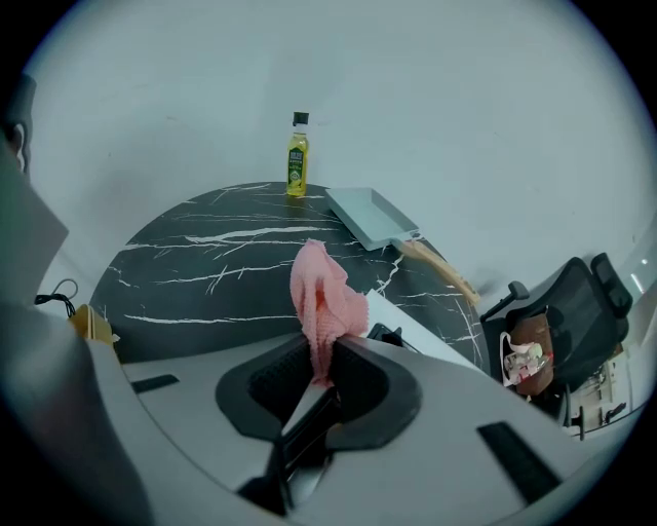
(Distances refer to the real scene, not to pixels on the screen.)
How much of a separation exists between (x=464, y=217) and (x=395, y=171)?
1.114 feet

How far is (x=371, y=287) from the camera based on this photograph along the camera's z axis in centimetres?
25.2

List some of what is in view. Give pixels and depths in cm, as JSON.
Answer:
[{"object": "pink cloth", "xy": [323, 297], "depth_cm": 10.0}]

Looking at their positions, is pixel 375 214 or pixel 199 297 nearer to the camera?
pixel 199 297

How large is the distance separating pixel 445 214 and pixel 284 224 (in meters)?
0.616

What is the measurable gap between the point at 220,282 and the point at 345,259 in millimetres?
215

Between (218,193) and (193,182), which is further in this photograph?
(193,182)

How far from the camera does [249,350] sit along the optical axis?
0.070 meters

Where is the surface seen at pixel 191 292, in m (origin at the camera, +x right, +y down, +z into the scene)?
(-0.206, 0.051, 0.192)

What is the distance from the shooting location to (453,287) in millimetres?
280

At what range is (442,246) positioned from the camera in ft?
2.023

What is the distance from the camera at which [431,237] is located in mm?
617

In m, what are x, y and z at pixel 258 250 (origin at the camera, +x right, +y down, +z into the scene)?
(-0.122, -0.016, 0.266)

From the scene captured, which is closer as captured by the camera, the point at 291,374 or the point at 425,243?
the point at 291,374

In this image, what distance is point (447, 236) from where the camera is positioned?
22.90 inches

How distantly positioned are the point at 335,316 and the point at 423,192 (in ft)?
2.076

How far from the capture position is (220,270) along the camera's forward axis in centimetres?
22.6

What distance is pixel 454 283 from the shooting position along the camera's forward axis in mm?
207
